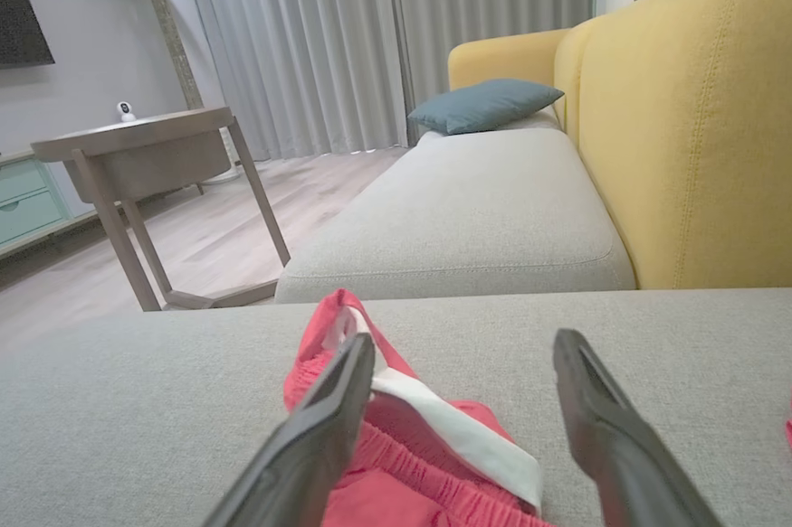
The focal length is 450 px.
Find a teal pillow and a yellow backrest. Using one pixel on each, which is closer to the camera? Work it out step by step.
Teal pillow: at (491, 103), depth: about 163.4 cm
Yellow backrest: at (777, 87), depth: about 43.1 cm
Depths: 43.1 < 163.4
Closer to the camera: yellow backrest
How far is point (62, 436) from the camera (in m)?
0.344
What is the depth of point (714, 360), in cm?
32.9
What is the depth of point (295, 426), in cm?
8.0
